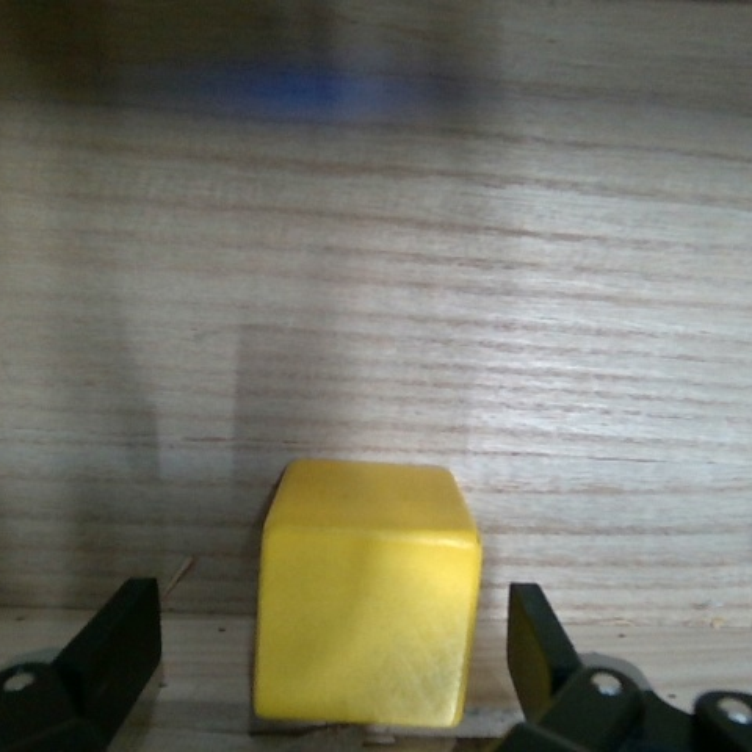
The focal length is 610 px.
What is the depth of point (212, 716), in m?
0.152
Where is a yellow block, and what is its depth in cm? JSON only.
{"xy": [370, 549], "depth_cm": 13.4}
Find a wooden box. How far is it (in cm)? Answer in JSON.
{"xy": [544, 249], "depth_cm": 17.2}
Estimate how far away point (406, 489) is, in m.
0.162
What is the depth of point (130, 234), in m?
0.167
